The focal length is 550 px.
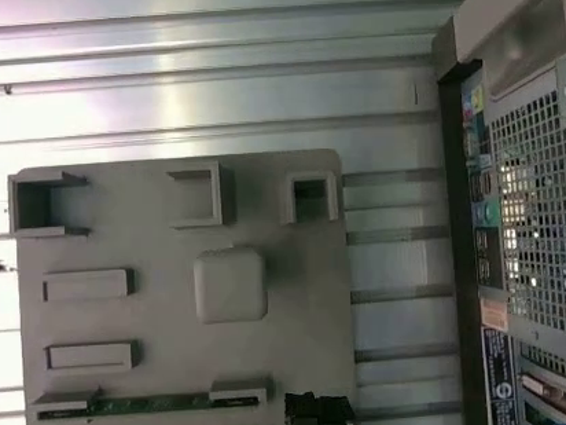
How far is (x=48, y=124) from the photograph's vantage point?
0.368 meters

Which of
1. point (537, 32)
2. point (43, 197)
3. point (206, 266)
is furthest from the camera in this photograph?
point (43, 197)

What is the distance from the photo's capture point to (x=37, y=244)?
0.357m

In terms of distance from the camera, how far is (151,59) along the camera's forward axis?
372 mm

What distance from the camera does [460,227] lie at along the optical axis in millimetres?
353

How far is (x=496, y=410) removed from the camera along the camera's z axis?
13.76 inches

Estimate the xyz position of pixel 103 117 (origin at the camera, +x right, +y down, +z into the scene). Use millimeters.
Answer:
(-122, -64, 369)

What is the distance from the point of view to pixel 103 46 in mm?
371

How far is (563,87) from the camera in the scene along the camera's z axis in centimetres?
22.6

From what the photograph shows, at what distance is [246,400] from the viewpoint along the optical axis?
0.339 m

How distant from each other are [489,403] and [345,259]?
13.1 centimetres

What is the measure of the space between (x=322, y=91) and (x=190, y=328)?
0.596 feet

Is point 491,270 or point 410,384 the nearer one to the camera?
point 491,270

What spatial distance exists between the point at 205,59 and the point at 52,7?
0.365ft

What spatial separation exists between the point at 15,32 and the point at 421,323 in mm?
341

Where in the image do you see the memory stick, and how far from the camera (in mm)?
(155, 403), 351 mm

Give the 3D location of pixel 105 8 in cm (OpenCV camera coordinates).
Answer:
(-12.2, -14.0, 37.2)

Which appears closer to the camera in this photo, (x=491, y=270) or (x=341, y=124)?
(x=491, y=270)
